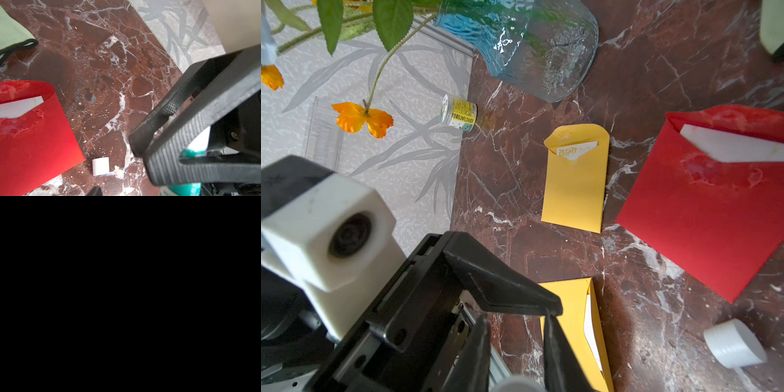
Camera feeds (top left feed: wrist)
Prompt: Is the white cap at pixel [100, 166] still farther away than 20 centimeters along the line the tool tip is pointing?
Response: No

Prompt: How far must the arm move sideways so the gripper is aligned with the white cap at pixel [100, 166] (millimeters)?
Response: Left by 70 millimeters

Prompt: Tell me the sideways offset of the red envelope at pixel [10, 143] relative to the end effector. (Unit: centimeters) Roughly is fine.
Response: Left by 17 centimeters

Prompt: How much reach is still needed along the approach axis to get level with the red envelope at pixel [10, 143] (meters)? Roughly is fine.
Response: 0.08 meters

